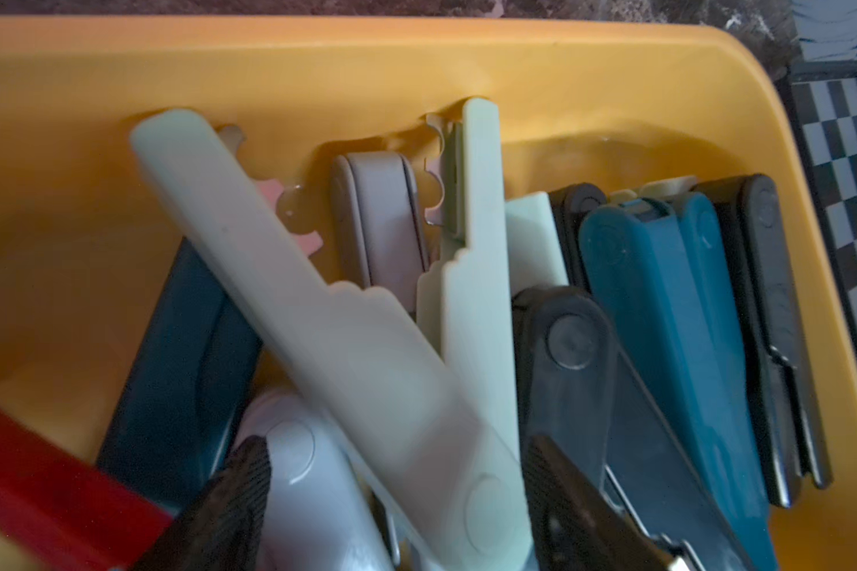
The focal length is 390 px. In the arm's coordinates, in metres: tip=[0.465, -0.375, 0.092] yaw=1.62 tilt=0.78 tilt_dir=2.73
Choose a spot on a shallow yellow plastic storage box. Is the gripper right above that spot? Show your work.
Shallow yellow plastic storage box: pixel (13, 244)
Going straight down, the gripper lands at: (394, 454)
Error right in the picture ≈ -0.100 m
Error up in the picture ≈ 0.051 m
Picture right, in the arm's axes = (cos(yaw), sin(yaw)) = (cos(1.62), sin(1.62)) = (-0.049, 0.999)
Picture up, in the arm's axes = (-sin(yaw), cos(yaw)) = (-0.999, -0.049)
Move = error right × picture right + error up × picture up = -0.100 × (-0.049, 0.999) + 0.051 × (-0.999, -0.049) = (-0.046, -0.102) m
Target = tip + move = (0.465, -0.375) + (-0.046, -0.102) = (0.419, -0.477) m
Distance to move = √((-0.046)² + (-0.102)²) = 0.112 m
Lined up (within 0.02 m)? 0.112 ≥ 0.02, so no
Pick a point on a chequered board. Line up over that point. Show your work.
Chequered board: pixel (839, 139)
Going straight down, the gripper lands at: (394, 454)
Error right in the picture ≈ 0.371 m
Error up in the picture ≈ 0.154 m
Picture right, in the arm's axes = (cos(yaw), sin(yaw)) = (cos(1.62), sin(1.62)) = (-0.049, 0.999)
Picture up, in the arm's axes = (-sin(yaw), cos(yaw)) = (-0.999, -0.049)
Move = error right × picture right + error up × picture up = 0.371 × (-0.049, 0.999) + 0.154 × (-0.999, -0.049) = (-0.172, 0.363) m
Target = tip + move = (0.465, -0.375) + (-0.172, 0.363) = (0.293, -0.012) m
Distance to move = √((-0.172)² + 0.363²) = 0.402 m
Already lined up (within 0.02 m)? 0.402 ≥ 0.02, so no
